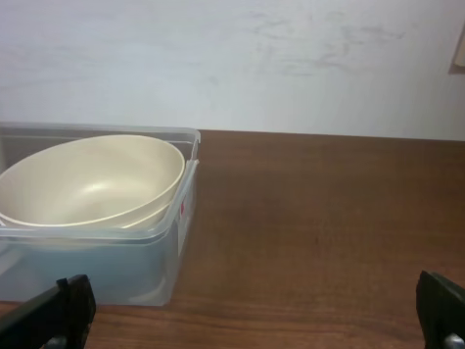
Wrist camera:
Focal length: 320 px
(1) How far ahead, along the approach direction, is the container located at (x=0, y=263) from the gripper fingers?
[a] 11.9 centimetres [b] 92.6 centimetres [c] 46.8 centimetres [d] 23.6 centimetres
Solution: [a] 11.9 centimetres
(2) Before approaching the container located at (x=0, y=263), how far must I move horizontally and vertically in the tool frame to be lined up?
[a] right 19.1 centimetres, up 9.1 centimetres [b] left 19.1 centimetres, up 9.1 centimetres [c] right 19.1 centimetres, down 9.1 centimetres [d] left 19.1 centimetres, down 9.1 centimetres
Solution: [d] left 19.1 centimetres, down 9.1 centimetres
